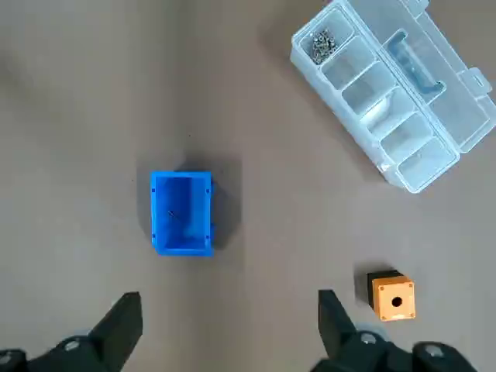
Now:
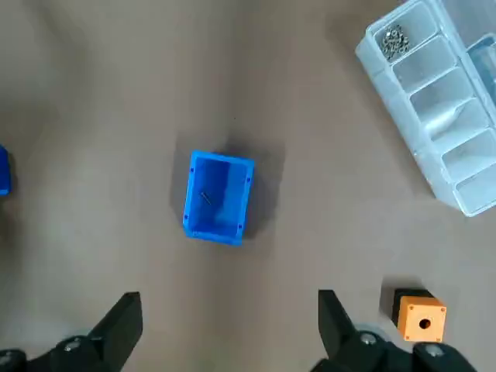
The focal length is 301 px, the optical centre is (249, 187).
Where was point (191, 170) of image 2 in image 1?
[153, 190]
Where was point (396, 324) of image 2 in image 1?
[372, 307]
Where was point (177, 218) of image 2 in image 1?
[146, 237]
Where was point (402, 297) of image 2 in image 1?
[373, 280]
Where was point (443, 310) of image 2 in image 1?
[411, 285]
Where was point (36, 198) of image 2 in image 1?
[4, 242]
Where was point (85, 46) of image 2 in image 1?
[35, 88]
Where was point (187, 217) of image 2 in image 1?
[154, 236]
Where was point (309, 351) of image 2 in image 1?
[296, 349]
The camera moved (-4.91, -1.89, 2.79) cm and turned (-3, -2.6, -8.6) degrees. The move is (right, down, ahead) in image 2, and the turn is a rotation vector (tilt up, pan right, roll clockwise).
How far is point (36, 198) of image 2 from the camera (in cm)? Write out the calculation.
In image 1: (4, 242)
Lens distortion: small
With the camera's turn undone = (4, 242) rotated by (3, 2.6, 8.6) degrees = (23, 190)
Parallax in x = 23 - 36 = -13 px
Pixels from centre = 23 - 249 = -226 px
Depth = (focal length × move right - pixels from centre × move ahead) / parallax = (301 × (-4.91) - (-226) × 2.79) / (-13) = (-1477.91 - (-630.54)) / (-13) = -847.37 / (-13) = 65.2 cm
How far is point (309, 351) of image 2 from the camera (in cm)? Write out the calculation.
In image 1: (296, 349)
Lens distortion: small
With the camera's turn undone = (296, 349) rotated by (3, 2.6, 8.6) degrees = (285, 336)
Parallax in x = 285 - 309 = -24 px
Pixels from centre = 285 - 249 = 36 px
Depth = (focal length × move right - pixels from centre × move ahead) / parallax = (301 × (-4.91) - 36 × 2.79) / (-24) = (-1477.91 - 100.44) / (-24) = -1578.35 / (-24) = 65.8 cm
